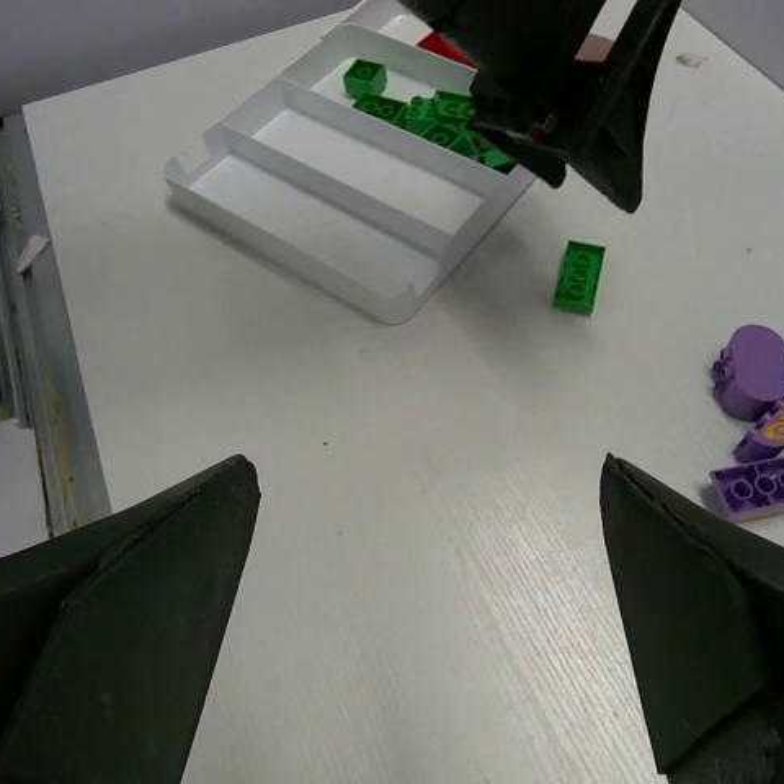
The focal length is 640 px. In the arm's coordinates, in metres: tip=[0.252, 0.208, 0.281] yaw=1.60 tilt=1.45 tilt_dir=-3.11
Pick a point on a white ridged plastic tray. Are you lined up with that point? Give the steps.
White ridged plastic tray: at (365, 208)
Spot straight below the gripper: (448, 672)
Error right in the image ≈ -0.076 m
Error up in the image ≈ 0.367 m
Image right, in the arm's axes = (cos(yaw), sin(yaw)) = (cos(1.60), sin(1.60)) = (-0.029, 1.000)
Image up, in the arm's axes = (-sin(yaw), cos(yaw)) = (-1.000, -0.029)
Move = error right * image right + error up * image up = -0.076 * (-0.029, 1.000) + 0.367 * (-1.000, -0.029) = (-0.365, -0.087) m
New position = tip + move = (0.252, 0.208) + (-0.365, -0.087) = (-0.113, 0.121) m
Distance to move = sqrt((-0.365)^2 + (-0.087)^2) = 0.375 m
Lined up (within 0.02 m)? 0.375 >= 0.02, so no
